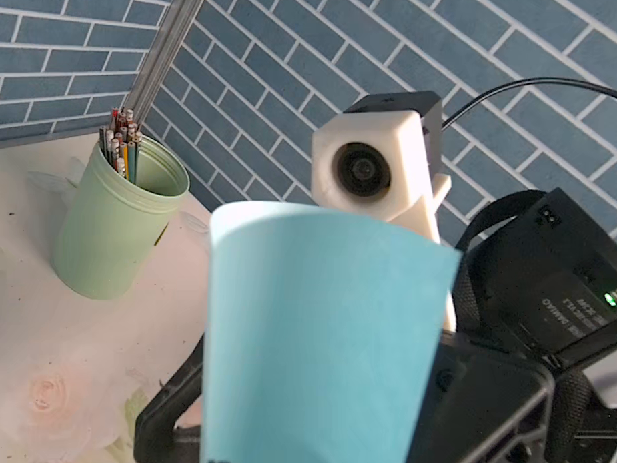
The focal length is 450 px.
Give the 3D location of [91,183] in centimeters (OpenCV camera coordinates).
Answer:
(-22.2, -4.4, 41.7)

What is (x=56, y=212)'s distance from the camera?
0.52 meters

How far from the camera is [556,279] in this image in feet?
0.72

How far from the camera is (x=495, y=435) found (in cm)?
15.6

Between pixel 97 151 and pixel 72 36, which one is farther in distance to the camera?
pixel 72 36

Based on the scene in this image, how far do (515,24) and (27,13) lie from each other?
1.939 ft

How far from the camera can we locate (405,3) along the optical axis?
2.071 ft

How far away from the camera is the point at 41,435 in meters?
0.35

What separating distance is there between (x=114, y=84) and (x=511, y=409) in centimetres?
72.7

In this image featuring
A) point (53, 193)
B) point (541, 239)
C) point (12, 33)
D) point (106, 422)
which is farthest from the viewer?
point (53, 193)

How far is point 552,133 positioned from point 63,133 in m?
0.69

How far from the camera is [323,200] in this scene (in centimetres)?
15.5

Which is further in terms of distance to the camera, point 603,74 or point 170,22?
point 170,22

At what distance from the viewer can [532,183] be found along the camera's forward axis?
0.66m

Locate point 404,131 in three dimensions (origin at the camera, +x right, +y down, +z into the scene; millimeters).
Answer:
(26, -27, 141)

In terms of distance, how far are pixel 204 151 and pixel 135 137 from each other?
0.37 meters

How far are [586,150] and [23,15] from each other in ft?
2.28

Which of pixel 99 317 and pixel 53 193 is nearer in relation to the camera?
pixel 99 317

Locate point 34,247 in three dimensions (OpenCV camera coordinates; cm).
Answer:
(-32.0, 2.0, 46.7)

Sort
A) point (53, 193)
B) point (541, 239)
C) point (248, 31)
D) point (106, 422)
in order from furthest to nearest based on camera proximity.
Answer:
point (248, 31) → point (53, 193) → point (106, 422) → point (541, 239)

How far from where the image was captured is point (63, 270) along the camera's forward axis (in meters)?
0.46

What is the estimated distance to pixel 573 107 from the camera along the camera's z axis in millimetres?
618

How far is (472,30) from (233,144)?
37.5 cm
